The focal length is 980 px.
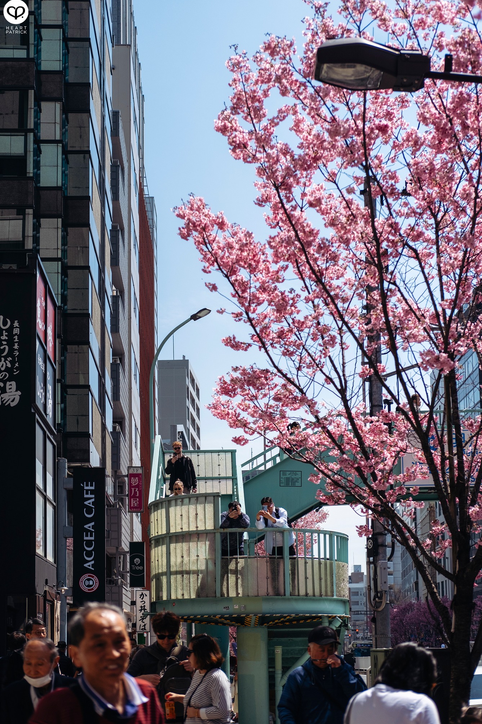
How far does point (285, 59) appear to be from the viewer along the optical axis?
885 centimetres

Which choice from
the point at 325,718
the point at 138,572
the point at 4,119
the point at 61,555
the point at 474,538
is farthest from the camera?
the point at 474,538

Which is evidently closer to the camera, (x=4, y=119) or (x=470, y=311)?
(x=470, y=311)

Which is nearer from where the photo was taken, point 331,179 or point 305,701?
point 305,701

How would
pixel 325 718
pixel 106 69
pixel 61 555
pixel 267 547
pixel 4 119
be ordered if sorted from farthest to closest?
pixel 106 69 > pixel 4 119 > pixel 61 555 > pixel 267 547 > pixel 325 718

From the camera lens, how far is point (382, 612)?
58.6 feet

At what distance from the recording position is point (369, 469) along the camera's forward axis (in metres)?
9.15

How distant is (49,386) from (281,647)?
780cm

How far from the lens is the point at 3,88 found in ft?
116

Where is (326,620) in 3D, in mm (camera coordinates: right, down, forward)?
(1557, 4711, 17906)

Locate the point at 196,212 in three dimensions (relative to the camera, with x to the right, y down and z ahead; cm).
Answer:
(-46, -153, 1010)

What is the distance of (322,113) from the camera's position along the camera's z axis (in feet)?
28.4

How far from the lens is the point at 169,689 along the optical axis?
7.01m

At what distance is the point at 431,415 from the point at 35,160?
1228 inches

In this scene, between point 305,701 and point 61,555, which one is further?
point 61,555

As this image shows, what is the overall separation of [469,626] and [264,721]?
1014cm

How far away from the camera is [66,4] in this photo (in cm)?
3761

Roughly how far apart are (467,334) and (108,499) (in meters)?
30.6

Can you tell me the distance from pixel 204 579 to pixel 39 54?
26.1 meters

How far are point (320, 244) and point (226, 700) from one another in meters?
4.23

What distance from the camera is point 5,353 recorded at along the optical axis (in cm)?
1993

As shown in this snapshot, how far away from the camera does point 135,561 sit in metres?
27.9

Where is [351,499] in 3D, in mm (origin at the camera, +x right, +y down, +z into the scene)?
(2359, 2928, 20917)
